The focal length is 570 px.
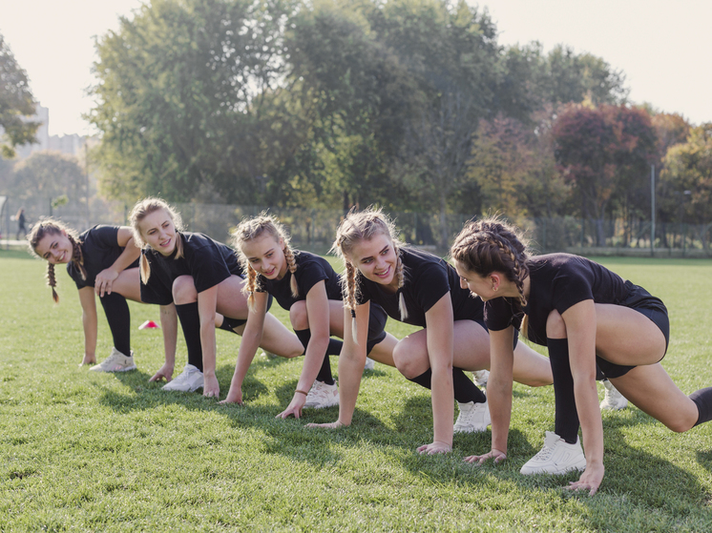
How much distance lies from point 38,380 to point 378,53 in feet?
101

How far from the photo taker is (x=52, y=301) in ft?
32.1

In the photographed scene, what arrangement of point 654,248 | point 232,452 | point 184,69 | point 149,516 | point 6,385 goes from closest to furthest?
point 149,516 < point 232,452 < point 6,385 < point 184,69 < point 654,248

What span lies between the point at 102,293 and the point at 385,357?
2.77 metres

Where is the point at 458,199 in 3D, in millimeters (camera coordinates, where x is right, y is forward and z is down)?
(6673, 37094, -4345)

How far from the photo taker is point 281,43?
2948 centimetres

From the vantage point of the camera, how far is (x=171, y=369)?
16.2ft

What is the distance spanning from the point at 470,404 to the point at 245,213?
27.3 m

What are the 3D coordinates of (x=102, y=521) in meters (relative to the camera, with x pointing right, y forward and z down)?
(-1.08, 2.44, 1.09)

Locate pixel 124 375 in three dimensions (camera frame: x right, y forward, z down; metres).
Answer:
(-2.05, 5.04, 0.96)

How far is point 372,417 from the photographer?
155 inches

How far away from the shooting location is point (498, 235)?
2.75m

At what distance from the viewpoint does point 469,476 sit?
2.86m

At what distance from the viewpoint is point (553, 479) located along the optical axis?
2.83 meters

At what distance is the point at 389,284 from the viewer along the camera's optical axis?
3434 millimetres

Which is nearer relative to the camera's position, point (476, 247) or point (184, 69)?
point (476, 247)

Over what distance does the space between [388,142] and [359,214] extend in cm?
3073

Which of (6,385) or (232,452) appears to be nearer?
(232,452)

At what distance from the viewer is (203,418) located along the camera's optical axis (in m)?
3.81

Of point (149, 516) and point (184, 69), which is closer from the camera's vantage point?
point (149, 516)

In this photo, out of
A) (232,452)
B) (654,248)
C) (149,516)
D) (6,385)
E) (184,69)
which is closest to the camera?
(149,516)

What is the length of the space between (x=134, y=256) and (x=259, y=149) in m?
25.4

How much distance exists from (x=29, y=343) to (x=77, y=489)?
14.0 feet
